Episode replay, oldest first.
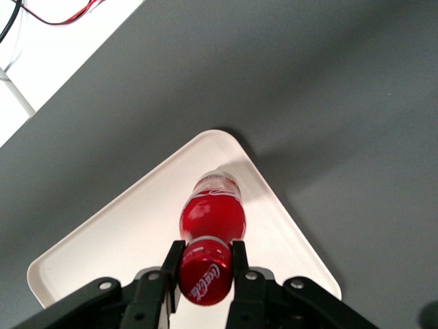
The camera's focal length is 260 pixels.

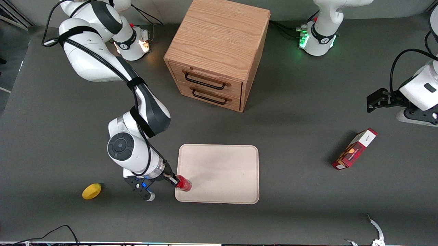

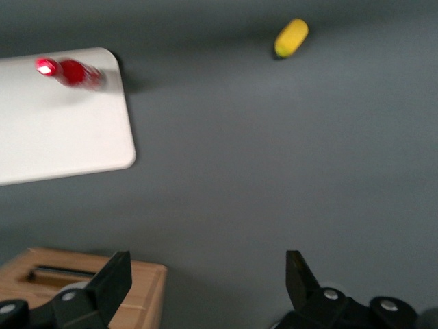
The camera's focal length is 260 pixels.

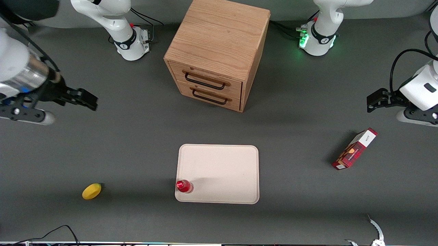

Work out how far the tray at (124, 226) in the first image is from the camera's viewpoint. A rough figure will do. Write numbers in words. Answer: three hundred forty-four millimetres
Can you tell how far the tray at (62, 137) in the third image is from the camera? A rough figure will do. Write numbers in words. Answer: five hundred ninety-eight millimetres
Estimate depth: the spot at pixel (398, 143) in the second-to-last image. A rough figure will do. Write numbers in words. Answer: six hundred sixty-one millimetres
